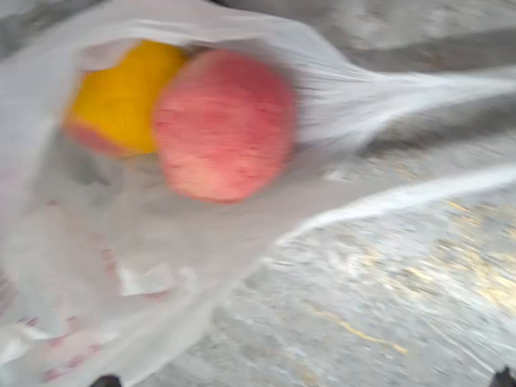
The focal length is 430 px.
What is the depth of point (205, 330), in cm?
30.2
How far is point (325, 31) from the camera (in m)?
0.22
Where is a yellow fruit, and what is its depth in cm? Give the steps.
Location: (123, 98)
Endpoints: (108, 141), (144, 41)
Size in the image = sqrt((144 - 108)^2 + (141 - 41)^2) = 106 px
Actual size: about 5.3 cm
Distance from the camera = focal length * actual size / size in the image = 430 * 5.3 / 106 = 21.5 cm
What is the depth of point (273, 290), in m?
0.27
